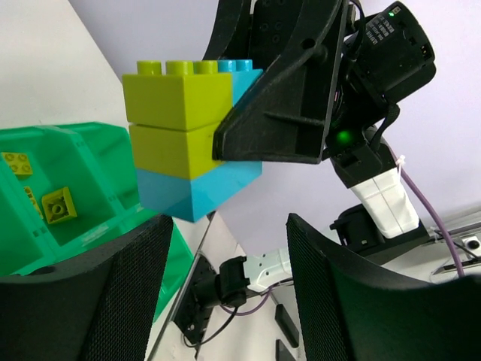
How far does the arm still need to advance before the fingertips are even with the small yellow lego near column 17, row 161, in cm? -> That'd be 18.1 cm.
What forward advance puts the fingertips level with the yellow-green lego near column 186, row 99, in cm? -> It's 0.6 cm.
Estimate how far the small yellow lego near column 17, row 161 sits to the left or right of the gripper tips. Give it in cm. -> 29.0 cm to the left, roughly.
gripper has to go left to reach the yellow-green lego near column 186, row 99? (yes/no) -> yes
